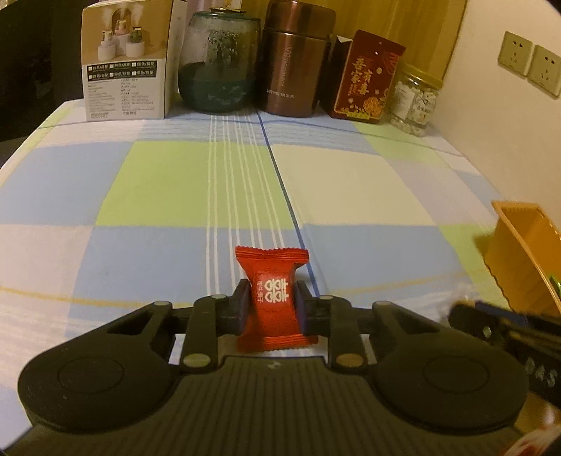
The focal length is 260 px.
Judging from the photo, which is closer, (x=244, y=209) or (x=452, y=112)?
(x=244, y=209)

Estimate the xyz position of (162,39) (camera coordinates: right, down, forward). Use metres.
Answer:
(-0.140, -0.232, 0.251)

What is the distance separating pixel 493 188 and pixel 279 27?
498 mm

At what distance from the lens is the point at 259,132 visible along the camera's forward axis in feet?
1.132

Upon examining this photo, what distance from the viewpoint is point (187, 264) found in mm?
178

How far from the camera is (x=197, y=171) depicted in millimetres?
258

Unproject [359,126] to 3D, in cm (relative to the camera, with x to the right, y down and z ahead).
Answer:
(15.4, -17.0, 42.6)

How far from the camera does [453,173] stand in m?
0.381

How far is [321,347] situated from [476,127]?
1.892ft

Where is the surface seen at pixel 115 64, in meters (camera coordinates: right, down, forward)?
(-0.210, -0.211, 0.255)

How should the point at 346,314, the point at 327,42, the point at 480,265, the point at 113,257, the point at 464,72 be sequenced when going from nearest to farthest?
1. the point at 346,314
2. the point at 113,257
3. the point at 480,265
4. the point at 327,42
5. the point at 464,72

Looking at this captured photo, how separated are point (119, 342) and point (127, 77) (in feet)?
1.146

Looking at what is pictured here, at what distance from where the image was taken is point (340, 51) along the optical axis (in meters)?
0.365

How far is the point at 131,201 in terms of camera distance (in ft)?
0.693

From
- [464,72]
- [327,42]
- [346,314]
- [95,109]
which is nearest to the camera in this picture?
[346,314]

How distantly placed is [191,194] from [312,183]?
12.6 centimetres

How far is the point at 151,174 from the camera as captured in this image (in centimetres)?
24.3

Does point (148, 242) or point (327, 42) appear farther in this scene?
point (327, 42)

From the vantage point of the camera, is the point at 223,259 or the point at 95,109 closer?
the point at 223,259

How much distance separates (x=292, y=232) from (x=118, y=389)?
0.187 m

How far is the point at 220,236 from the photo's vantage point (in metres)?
0.203

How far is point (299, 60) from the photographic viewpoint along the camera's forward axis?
1.114 feet

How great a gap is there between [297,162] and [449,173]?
0.288m
